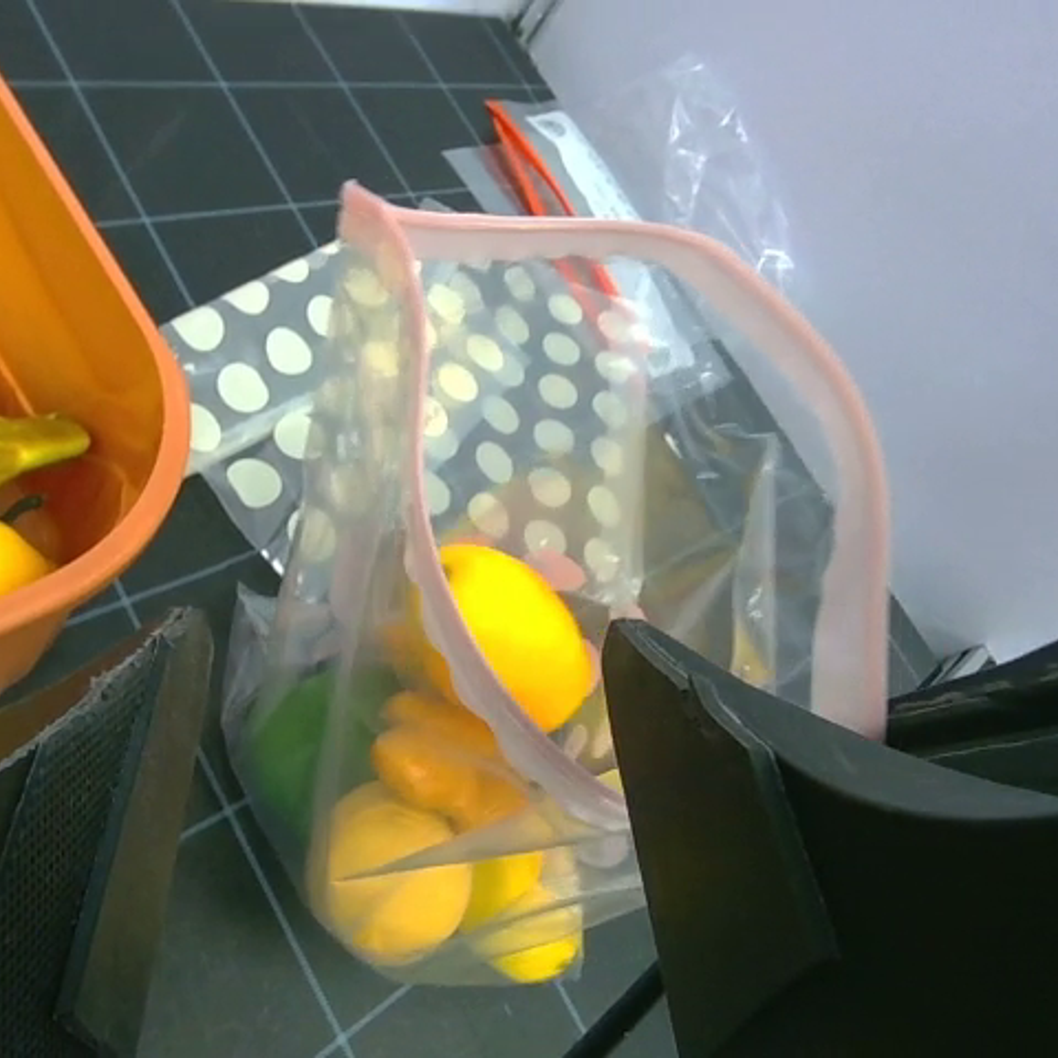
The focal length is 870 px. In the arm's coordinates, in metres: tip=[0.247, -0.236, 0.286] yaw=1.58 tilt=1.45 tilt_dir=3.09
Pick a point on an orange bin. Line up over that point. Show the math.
Orange bin: at (54, 331)
Spot straight below the gripper: (120, 887)
Offset right in the image ≈ -0.075 m
Offset up in the image ≈ 0.170 m
Image right, in the arm's axes = (cos(yaw), sin(yaw)) = (cos(1.58), sin(1.58)) = (-0.009, 1.000)
Image up, in the arm's axes = (-sin(yaw), cos(yaw)) = (-1.000, -0.009)
Move = offset right × image right + offset up × image up = -0.075 × (-0.009, 1.000) + 0.170 × (-1.000, -0.009) = (-0.169, -0.077) m
Target = tip + move = (0.247, -0.236) + (-0.169, -0.077) = (0.078, -0.313) m
Length of the move = √((-0.169)² + (-0.077)²) = 0.186 m
Lined up before the move (within 0.02 m)? 0.186 ≥ 0.02, so no
